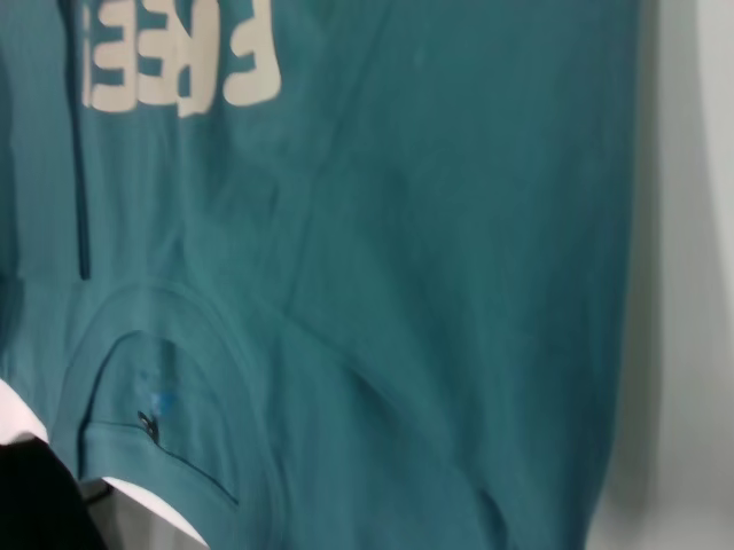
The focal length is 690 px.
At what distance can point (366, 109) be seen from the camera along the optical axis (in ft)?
0.779

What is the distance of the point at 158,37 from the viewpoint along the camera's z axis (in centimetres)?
31.9

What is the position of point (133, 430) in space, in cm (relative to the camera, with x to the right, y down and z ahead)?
(-12.5, 7.9, 36.4)

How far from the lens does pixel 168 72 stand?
0.318m

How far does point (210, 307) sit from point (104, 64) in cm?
14.4

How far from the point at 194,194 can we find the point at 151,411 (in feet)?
0.383

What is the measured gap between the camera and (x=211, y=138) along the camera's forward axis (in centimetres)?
29.8

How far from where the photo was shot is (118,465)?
378mm

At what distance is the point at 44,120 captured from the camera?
403 mm

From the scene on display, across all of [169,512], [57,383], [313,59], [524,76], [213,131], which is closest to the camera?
[524,76]

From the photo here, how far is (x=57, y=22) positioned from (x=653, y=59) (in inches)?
12.91

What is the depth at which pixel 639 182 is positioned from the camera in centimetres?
18.8

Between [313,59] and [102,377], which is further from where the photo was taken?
[102,377]

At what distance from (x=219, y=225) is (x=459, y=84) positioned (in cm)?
12.8

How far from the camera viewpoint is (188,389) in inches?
12.96

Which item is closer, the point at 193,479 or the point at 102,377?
the point at 193,479

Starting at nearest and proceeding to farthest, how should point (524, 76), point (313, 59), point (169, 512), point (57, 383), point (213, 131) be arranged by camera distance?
point (524, 76)
point (313, 59)
point (213, 131)
point (169, 512)
point (57, 383)

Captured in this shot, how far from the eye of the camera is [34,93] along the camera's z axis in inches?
16.07

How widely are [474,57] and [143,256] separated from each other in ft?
0.662

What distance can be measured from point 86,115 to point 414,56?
22.2 cm

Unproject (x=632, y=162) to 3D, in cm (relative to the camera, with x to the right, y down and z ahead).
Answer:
(6.9, -3.1, 18.8)

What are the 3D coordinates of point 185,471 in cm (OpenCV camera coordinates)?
(-9.0, 9.3, 33.5)
